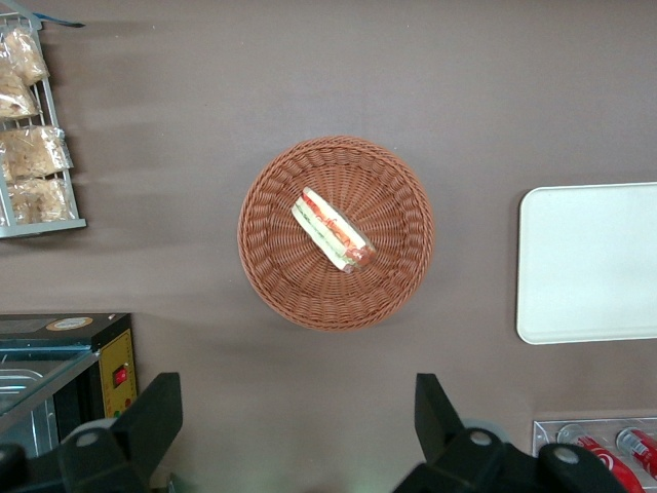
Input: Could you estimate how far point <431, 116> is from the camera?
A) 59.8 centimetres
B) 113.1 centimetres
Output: A) 59.8 centimetres
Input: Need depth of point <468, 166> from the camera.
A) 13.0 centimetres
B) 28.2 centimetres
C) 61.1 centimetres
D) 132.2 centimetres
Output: C) 61.1 centimetres
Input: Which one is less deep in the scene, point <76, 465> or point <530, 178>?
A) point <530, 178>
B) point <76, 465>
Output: B) point <76, 465>
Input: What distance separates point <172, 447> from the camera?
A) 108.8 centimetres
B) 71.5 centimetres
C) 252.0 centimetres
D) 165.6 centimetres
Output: B) 71.5 centimetres
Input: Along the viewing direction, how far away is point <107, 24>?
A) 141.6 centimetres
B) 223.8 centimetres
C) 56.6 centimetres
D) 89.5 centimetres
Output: C) 56.6 centimetres
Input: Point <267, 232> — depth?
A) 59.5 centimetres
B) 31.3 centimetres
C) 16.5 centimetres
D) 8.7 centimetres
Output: A) 59.5 centimetres
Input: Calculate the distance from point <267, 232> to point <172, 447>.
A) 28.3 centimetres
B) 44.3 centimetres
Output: B) 44.3 centimetres
